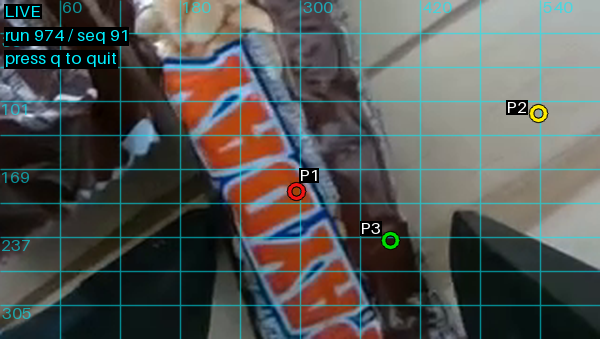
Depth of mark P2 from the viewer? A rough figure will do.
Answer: 0.12 m
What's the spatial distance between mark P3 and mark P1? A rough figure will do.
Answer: 0.02 m
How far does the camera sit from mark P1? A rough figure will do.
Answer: 0.09 m
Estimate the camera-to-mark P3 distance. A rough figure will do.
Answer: 0.10 m
